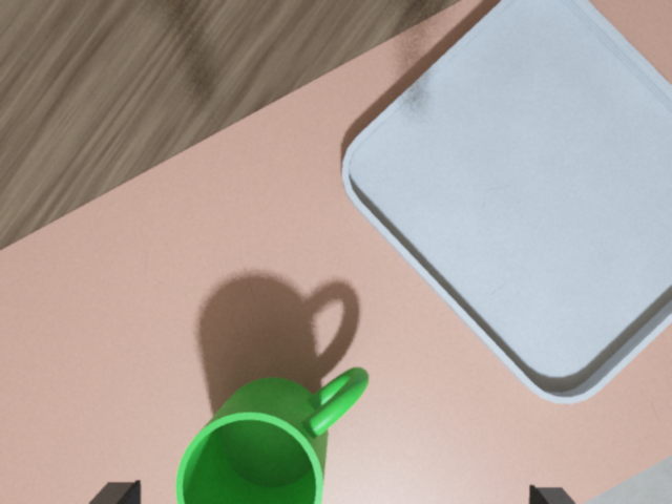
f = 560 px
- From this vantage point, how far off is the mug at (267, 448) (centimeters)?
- The camera is 32.3 cm from the mug at (267, 448).
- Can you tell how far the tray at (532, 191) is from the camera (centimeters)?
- It's 32.7 cm away.
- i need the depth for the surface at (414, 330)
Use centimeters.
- I'd say 32.8 cm.
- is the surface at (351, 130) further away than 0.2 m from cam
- yep
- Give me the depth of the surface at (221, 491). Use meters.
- Its depth is about 0.291 m.
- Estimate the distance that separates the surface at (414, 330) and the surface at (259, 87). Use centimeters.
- Close to 17.1 cm.
